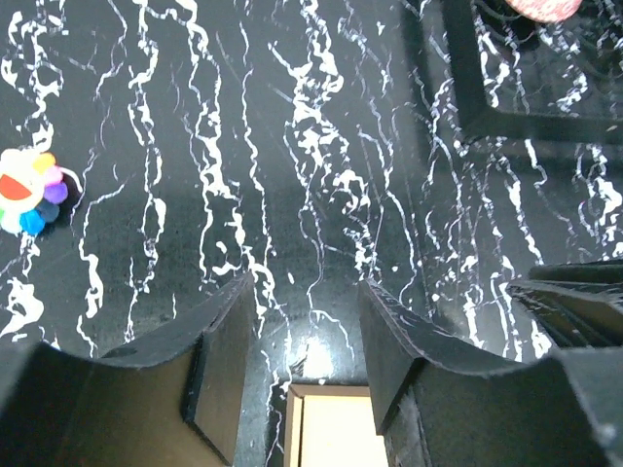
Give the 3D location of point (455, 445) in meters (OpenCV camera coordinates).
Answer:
(0.020, 0.030, 0.054)

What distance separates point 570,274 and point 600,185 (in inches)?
9.87

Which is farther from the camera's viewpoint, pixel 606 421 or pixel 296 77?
pixel 296 77

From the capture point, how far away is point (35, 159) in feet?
1.040

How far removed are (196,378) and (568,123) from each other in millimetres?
431

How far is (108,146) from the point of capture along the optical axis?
350mm

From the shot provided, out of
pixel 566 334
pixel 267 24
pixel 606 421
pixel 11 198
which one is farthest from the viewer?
pixel 267 24

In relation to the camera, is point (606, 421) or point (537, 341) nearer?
point (606, 421)

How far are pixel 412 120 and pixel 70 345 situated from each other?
39.1 centimetres

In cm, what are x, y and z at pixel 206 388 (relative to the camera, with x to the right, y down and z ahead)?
(-2.2, 3.2, 7.9)

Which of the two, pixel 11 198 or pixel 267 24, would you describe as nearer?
pixel 11 198

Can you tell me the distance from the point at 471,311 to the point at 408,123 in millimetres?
209

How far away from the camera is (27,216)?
31.0cm

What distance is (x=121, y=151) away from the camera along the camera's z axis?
1.151ft

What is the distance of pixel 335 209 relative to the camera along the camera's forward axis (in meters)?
0.374

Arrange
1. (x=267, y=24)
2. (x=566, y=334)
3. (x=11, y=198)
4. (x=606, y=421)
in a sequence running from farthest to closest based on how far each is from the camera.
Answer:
(x=267, y=24) > (x=11, y=198) > (x=566, y=334) > (x=606, y=421)

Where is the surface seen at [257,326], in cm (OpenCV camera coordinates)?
(-4.9, 7.9, 33.4)

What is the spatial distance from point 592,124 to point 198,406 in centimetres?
45.4

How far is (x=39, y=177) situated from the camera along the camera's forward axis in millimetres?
313

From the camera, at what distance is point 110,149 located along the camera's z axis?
1.147 feet

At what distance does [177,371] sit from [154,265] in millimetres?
289

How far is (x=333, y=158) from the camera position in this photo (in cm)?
38.7

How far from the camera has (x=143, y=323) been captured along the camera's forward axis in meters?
0.319
